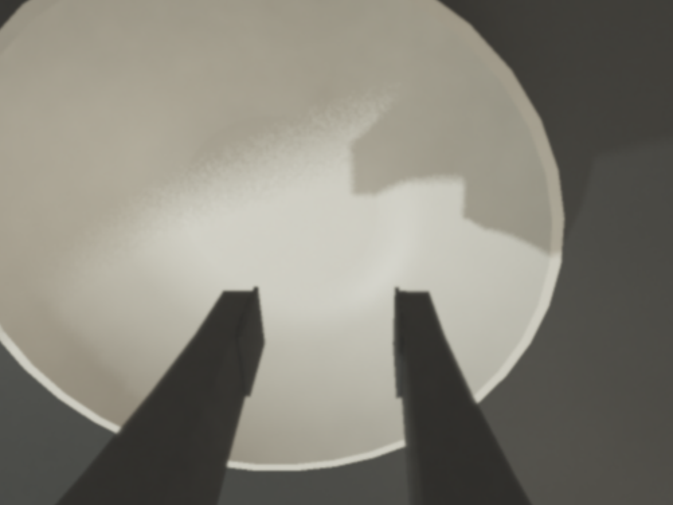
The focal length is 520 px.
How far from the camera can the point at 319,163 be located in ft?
0.556

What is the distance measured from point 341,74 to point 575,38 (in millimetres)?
72

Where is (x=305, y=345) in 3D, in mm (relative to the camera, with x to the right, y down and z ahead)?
(-12, 36, 199)

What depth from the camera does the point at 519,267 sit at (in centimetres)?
15.2

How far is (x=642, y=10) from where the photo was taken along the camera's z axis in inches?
5.82

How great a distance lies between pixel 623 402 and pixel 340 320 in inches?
5.51

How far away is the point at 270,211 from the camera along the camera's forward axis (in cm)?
17.9

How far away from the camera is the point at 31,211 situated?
153 mm

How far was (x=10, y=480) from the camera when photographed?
0.259m

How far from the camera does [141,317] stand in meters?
0.185

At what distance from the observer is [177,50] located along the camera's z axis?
14.0 cm

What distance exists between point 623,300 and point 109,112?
19.6 centimetres

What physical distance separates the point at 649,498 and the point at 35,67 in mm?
326

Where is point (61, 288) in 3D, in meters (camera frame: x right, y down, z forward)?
(-0.087, 0.011, 0.167)

